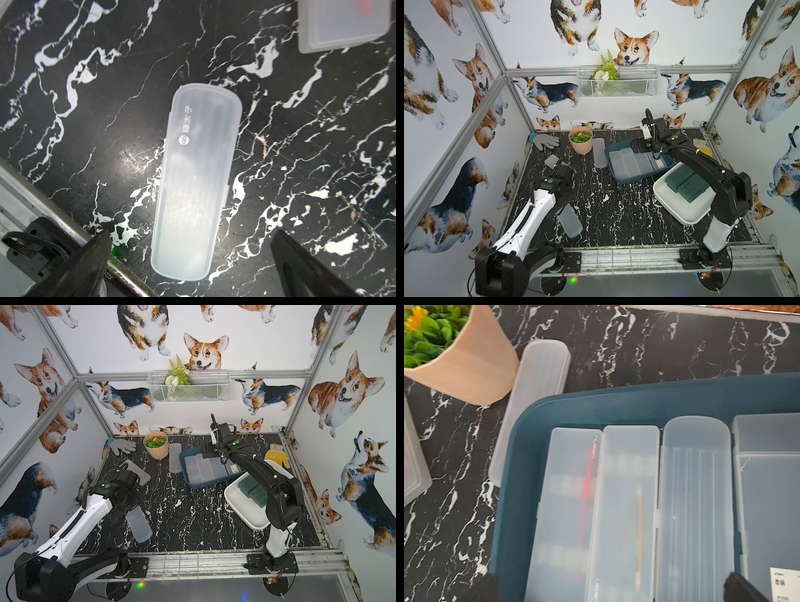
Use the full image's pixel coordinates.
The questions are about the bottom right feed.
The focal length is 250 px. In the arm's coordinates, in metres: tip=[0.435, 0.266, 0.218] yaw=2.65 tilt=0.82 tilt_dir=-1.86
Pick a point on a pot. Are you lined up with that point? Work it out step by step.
Pot: pixel (468, 358)
Going straight down, the gripper lands at: (648, 556)
Error right in the picture ≈ -0.192 m
Error up in the picture ≈ 0.196 m
Picture right, in the arm's axes = (cos(yaw), sin(yaw)) = (cos(2.65), sin(2.65)) = (-0.882, 0.472)
Picture up, in the arm's axes = (-sin(yaw), cos(yaw)) = (-0.472, -0.882)
Move = error right × picture right + error up × picture up = -0.192 × (-0.882, 0.472) + 0.196 × (-0.472, -0.882) = (0.077, -0.263) m
Goal = tip + move = (0.435, 0.266) + (0.077, -0.263) = (0.512, 0.003) m
Distance to move = √(0.077² + (-0.263)²) = 0.274 m
Lined up (within 0.02 m)? 0.274 ≥ 0.02, so no
